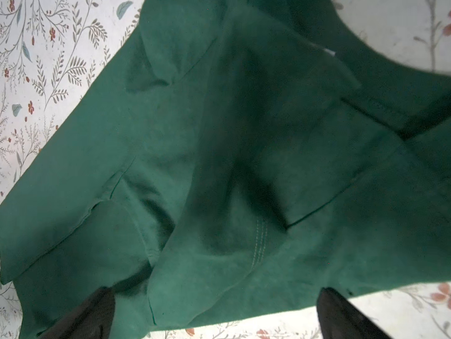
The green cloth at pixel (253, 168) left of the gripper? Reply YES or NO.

NO

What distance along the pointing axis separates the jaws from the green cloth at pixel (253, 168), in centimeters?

7.1

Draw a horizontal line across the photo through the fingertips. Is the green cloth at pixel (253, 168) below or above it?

above

